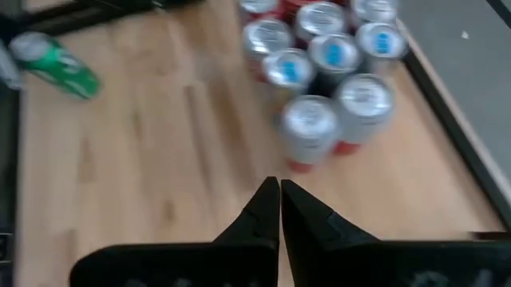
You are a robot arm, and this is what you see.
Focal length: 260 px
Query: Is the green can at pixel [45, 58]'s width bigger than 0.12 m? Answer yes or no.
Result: no
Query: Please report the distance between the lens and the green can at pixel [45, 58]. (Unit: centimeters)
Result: about 39.6 cm
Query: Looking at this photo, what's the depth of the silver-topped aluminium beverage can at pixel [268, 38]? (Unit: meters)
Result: about 0.312 m
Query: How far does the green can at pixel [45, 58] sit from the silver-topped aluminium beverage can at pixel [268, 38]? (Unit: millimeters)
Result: about 353 mm
